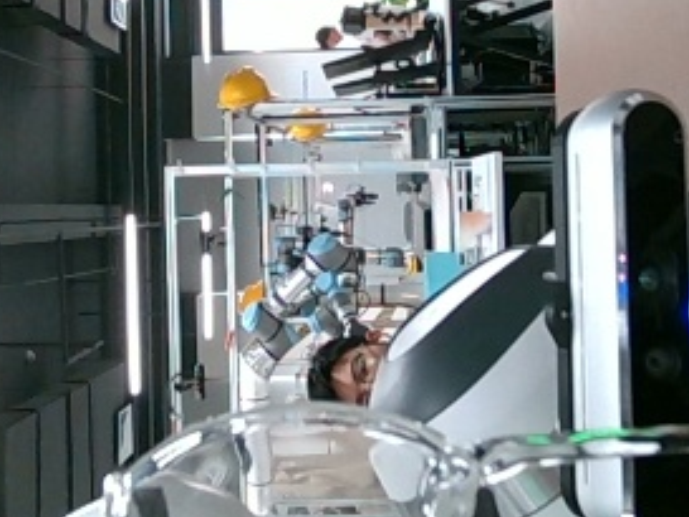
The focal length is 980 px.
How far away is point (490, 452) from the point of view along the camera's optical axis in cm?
33.0

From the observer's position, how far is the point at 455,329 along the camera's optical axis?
40.4cm

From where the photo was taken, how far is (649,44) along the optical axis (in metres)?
0.938

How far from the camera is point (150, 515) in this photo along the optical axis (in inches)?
5.96

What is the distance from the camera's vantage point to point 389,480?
0.162 m

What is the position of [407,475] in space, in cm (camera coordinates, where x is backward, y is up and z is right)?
(-16.1, -3.5, 1.0)

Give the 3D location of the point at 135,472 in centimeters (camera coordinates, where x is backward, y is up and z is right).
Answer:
(-15.3, -3.3, -3.2)

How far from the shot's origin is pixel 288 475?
165mm

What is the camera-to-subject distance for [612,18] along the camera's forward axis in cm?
108.6

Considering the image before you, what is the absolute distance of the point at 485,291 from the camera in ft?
1.341

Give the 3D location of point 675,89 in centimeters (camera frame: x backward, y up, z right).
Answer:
(-86.3, 15.3, 29.8)

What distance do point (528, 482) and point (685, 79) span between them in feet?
1.839

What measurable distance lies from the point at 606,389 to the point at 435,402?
0.375 ft

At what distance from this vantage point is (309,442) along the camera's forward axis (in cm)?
16.5
